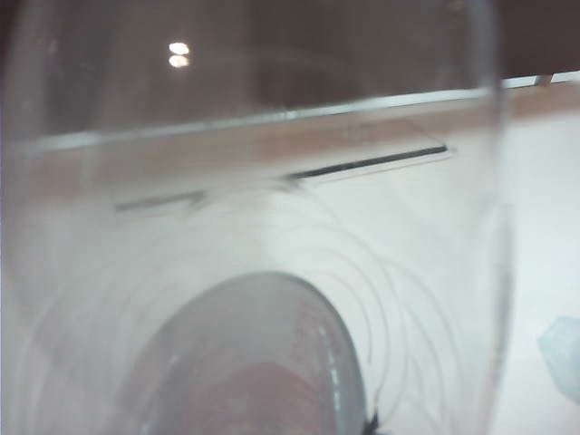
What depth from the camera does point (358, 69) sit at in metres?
0.520

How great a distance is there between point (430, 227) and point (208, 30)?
29.1 centimetres

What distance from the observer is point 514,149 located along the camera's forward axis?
492 millimetres

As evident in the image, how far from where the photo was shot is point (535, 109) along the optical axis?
61.0 centimetres

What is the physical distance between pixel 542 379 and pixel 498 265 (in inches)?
3.91

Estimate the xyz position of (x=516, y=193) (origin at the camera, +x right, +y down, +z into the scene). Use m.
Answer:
(0.216, -0.025, 0.408)

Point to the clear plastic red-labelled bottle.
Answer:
(271,272)

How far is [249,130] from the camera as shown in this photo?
0.499 metres

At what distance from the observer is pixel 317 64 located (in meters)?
0.492

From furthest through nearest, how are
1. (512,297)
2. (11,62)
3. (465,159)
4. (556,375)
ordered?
(465,159) → (11,62) → (512,297) → (556,375)

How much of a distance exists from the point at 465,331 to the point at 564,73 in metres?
0.683

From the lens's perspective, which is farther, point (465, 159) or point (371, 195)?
point (465, 159)

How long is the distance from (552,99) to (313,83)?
16.22 inches

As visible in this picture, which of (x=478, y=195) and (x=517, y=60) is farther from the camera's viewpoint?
(x=517, y=60)

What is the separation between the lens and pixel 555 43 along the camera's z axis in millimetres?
637

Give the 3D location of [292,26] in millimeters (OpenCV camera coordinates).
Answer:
(-6, -209, 450)

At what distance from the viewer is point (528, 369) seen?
241mm

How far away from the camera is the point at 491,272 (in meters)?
0.311
